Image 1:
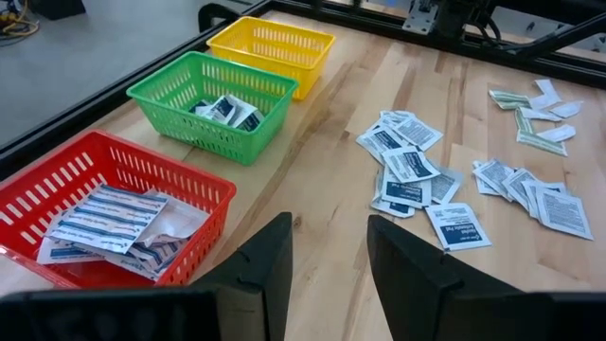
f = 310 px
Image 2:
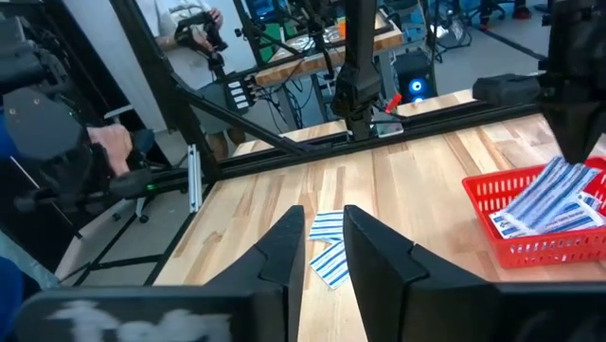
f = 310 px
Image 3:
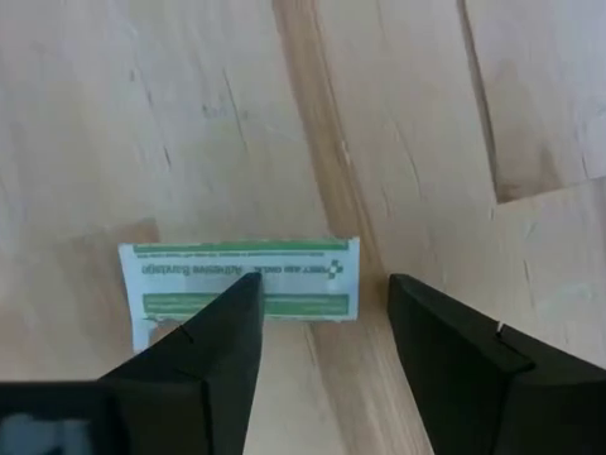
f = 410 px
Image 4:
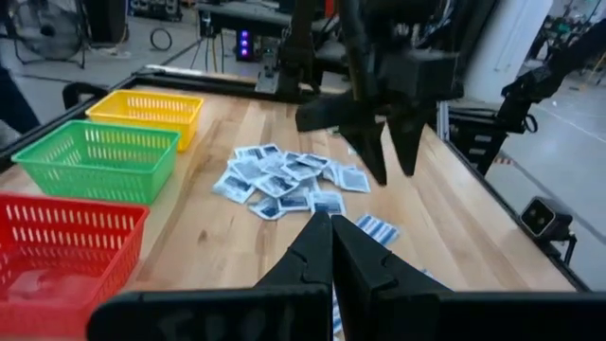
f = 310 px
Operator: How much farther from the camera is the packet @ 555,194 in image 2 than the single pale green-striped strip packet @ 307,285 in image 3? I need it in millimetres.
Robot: 254 millimeters
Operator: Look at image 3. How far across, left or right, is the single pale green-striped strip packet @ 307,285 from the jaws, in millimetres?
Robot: left 8 millimeters
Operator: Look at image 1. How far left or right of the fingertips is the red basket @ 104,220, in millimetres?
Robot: left 165 millimeters
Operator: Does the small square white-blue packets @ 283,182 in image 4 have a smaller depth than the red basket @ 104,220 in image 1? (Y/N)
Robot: N
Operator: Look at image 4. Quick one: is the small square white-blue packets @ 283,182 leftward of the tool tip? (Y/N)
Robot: Y
